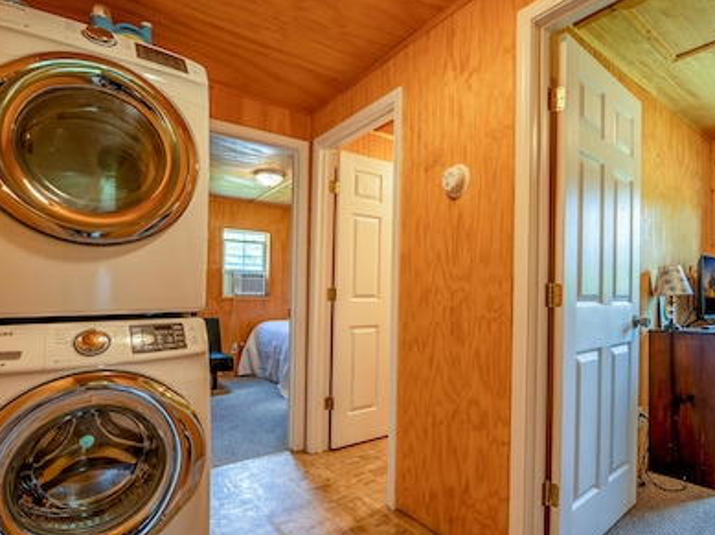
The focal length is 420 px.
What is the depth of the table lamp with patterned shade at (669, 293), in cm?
246.5
